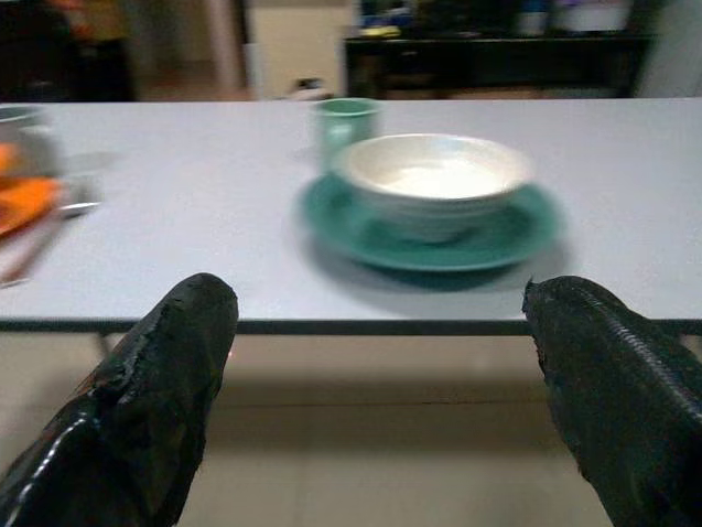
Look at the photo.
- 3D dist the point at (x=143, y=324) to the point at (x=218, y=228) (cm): 34
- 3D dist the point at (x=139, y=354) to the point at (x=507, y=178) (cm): 34
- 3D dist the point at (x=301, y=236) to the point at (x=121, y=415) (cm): 33
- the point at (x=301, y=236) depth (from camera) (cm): 39
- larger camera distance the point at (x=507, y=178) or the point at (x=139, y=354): point at (x=507, y=178)
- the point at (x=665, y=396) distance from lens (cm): 6
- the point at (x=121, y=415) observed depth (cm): 6
